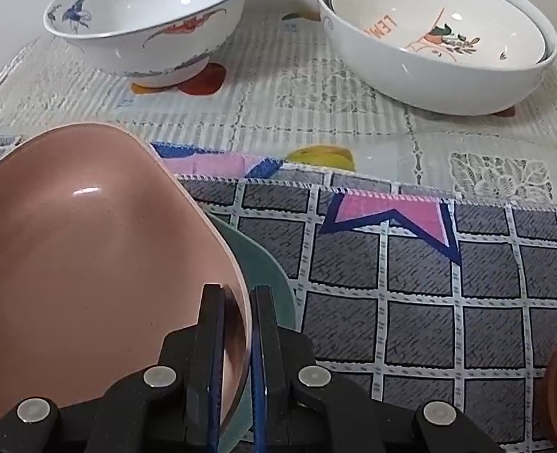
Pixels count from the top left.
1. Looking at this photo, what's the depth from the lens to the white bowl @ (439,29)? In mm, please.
327
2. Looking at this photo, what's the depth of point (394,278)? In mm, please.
208
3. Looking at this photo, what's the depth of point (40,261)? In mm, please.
143
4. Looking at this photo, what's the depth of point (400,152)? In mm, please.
249
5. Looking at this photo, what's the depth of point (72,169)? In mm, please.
148
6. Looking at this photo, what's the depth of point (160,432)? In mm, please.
64
